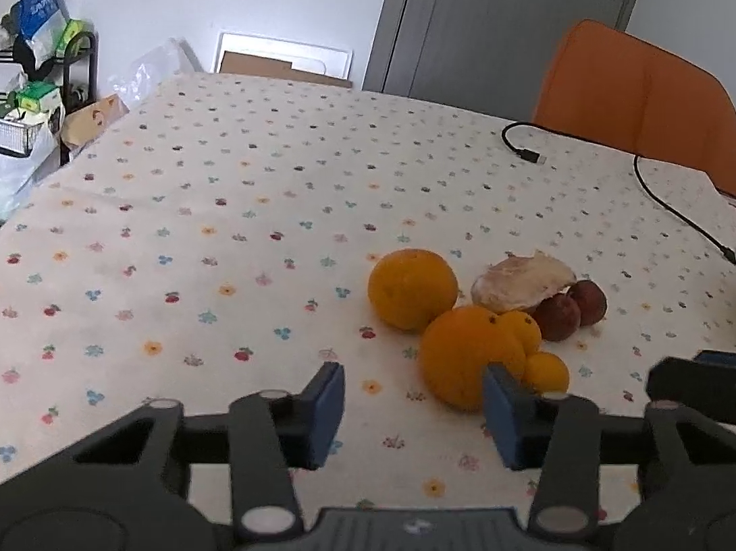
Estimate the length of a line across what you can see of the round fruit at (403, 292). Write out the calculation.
Actual span ~ 3.8 cm
Opposite edges: (376, 313), (446, 261)
Apparent span = sqrt((446 - 376)**2 + (313 - 261)**2) = 87 px
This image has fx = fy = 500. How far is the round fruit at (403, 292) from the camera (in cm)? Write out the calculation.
Depth = focal length * actual span / apparent span = 500 * 3.8 / 87 = 21.8 cm
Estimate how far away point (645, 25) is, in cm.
153.4
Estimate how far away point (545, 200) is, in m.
0.397
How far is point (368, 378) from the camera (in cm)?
19.8
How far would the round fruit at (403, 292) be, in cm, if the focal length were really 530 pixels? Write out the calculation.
Depth = focal length * actual span / apparent span = 530 * 3.8 / 87 = 23.1 cm
